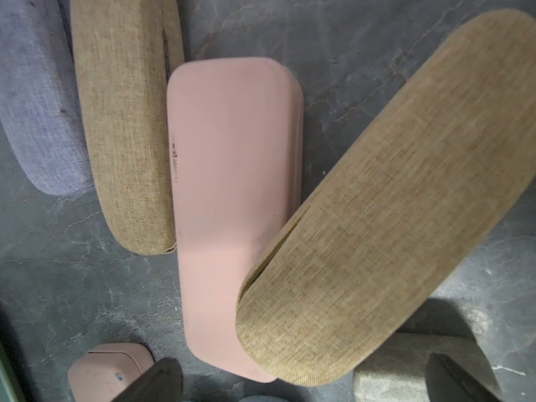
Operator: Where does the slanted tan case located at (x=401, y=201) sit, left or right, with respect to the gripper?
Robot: Right.
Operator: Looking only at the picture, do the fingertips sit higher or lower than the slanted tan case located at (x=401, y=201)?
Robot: Lower.
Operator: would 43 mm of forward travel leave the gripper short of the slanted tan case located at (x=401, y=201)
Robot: No.
